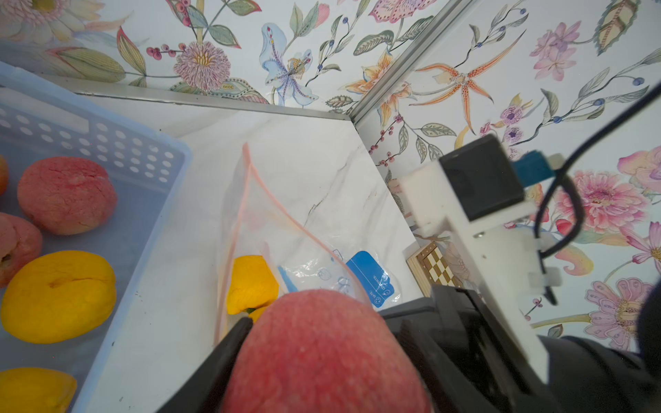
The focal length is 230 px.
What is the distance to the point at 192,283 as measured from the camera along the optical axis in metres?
0.275

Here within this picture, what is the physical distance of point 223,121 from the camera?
41.0 centimetres

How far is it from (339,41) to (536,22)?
0.398 metres

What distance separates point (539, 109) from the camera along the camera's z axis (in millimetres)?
482

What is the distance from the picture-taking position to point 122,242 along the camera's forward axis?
0.251 metres

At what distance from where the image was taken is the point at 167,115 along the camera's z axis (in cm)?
35.0

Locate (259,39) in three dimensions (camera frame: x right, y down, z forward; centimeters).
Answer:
(-12.3, -27.3, 41.7)

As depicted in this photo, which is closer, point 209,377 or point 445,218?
point 209,377

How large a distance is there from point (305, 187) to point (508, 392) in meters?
0.402

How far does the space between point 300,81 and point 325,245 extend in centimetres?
37.2

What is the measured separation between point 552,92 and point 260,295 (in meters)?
0.642

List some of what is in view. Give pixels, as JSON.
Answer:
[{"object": "red peach", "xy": [322, 360]}]

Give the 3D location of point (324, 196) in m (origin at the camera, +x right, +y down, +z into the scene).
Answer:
(-0.006, -0.009, 0.483)

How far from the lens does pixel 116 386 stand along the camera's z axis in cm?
20.6

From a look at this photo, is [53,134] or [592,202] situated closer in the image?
[53,134]

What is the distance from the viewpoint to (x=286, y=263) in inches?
14.22

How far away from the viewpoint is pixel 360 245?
0.482m
